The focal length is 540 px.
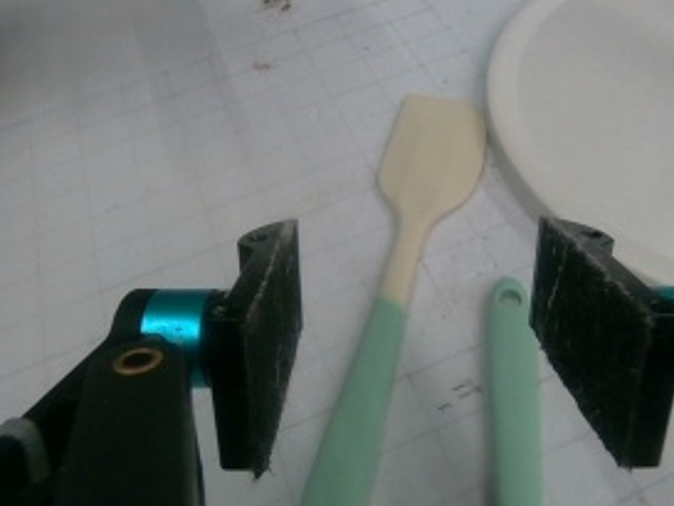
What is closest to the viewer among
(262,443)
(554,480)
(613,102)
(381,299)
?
(262,443)

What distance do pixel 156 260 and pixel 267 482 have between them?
9.9 centimetres

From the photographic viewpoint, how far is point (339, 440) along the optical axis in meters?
0.166

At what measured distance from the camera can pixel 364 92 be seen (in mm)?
252

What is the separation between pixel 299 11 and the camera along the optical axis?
0.293m

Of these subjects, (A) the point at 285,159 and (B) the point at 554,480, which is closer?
(B) the point at 554,480

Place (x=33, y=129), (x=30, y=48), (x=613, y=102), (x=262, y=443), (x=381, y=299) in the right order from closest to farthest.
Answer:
(x=262, y=443)
(x=381, y=299)
(x=613, y=102)
(x=33, y=129)
(x=30, y=48)

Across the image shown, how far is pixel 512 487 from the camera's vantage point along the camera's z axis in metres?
0.152

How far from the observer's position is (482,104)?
0.780 feet

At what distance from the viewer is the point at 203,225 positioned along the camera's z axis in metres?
0.224

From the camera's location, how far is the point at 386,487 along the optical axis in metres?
0.162

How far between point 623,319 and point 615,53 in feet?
0.662

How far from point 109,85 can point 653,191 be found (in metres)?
0.259

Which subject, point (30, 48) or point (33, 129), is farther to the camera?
point (30, 48)

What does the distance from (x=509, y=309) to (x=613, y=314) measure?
0.345 feet

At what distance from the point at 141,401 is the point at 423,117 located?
20.0 centimetres

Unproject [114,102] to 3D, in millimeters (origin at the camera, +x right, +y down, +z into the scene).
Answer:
(-112, -76, 274)

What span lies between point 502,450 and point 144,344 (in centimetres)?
12.3

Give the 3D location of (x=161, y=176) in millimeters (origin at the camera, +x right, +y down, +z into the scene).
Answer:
(-78, -34, 243)

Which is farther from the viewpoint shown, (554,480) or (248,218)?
(248,218)

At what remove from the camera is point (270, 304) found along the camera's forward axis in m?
0.086

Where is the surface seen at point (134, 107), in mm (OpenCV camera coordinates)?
(-100, -73, 270)

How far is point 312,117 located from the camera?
0.815 ft
